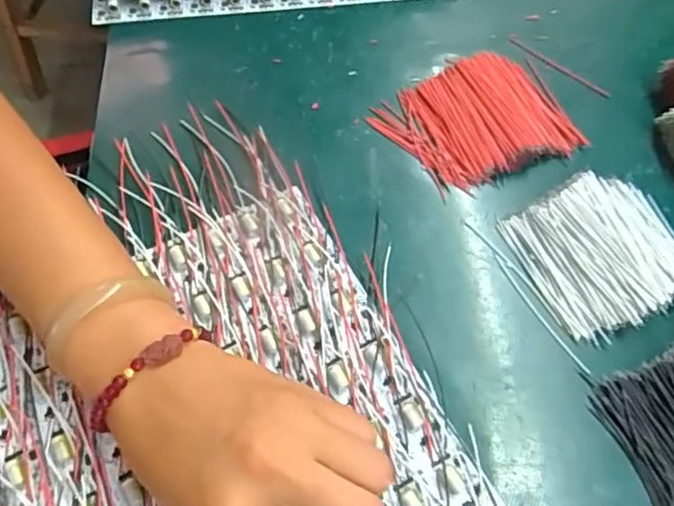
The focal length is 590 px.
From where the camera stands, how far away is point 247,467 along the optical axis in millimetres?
214

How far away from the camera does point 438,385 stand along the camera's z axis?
1.018 feet

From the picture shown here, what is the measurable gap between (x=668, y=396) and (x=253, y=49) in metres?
0.34

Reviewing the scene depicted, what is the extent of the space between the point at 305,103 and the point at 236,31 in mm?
83

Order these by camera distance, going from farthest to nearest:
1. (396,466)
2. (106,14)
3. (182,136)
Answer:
(106,14), (182,136), (396,466)

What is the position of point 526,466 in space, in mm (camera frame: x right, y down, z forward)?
(95, 107, 294)

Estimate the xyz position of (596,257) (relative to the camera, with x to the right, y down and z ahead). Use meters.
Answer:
(0.148, 0.003, 0.335)

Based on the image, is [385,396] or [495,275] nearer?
[385,396]

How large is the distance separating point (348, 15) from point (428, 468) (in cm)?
32.8

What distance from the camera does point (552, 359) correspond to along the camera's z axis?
32.1cm

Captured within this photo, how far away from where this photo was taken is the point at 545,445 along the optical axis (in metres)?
0.30

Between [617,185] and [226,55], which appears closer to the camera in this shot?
[617,185]

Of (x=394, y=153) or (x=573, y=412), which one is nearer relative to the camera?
(x=573, y=412)

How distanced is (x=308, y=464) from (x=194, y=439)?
0.04 metres

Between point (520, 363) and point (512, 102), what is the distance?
0.17m

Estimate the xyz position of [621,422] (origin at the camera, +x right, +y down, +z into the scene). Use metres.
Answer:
(0.147, 0.087, 0.303)

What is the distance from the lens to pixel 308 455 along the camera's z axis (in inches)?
8.82

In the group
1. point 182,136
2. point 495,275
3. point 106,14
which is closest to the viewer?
point 495,275

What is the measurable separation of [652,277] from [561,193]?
2.69 inches

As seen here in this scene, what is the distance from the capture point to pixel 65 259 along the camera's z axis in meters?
0.28

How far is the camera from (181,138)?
1.249 ft

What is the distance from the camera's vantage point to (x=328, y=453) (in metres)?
0.23

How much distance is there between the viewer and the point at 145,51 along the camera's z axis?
16.89 inches
